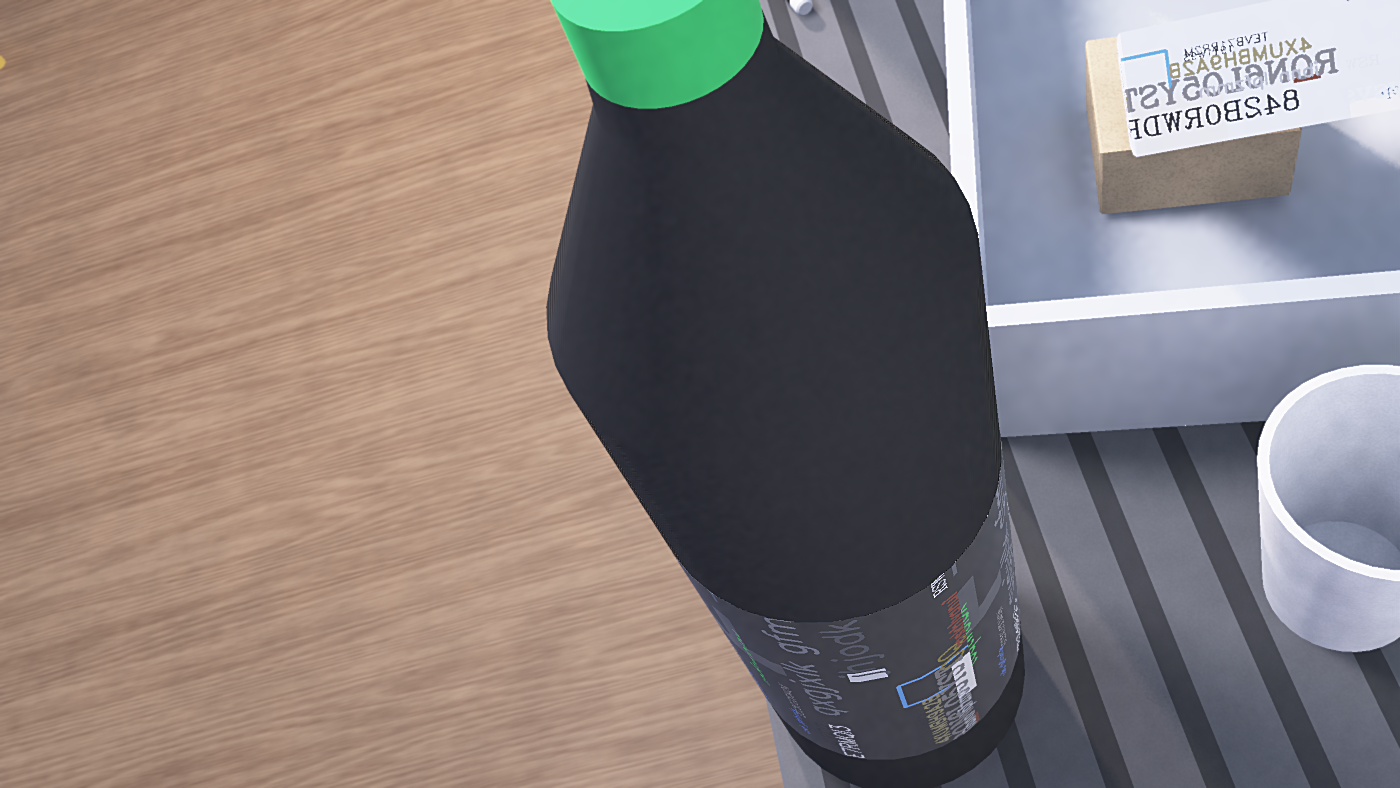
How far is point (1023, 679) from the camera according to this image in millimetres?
426

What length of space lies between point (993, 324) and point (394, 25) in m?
1.443

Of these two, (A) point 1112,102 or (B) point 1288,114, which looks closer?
(B) point 1288,114

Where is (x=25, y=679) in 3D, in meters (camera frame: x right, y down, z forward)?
(-0.683, 0.289, 1.282)

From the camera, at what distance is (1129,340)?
41.8 cm

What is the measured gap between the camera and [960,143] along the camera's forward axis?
0.460m

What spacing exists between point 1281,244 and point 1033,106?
0.123 metres

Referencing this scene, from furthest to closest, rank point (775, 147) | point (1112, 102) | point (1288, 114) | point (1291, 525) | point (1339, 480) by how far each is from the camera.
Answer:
point (1112, 102) → point (1339, 480) → point (1288, 114) → point (1291, 525) → point (775, 147)

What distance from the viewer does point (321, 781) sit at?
1.141m

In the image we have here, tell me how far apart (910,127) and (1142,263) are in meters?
0.127

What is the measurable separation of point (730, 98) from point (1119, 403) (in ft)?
0.984

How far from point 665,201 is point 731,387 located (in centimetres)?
3.6

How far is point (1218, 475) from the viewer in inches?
17.70

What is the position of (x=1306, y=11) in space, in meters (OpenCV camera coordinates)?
(0.179, -0.113, 0.373)

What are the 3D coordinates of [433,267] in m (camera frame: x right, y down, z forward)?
(-0.303, -0.144, 1.438)

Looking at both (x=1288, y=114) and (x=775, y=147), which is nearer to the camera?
(x=775, y=147)

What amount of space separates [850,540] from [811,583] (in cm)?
2.0

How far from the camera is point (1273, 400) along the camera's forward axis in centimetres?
44.4

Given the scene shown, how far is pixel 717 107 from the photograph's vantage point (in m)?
0.195

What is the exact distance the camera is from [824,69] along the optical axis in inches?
23.69

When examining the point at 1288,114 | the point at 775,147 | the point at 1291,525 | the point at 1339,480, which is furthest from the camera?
the point at 1339,480

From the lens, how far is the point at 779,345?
21.7 centimetres

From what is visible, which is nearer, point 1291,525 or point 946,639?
point 946,639
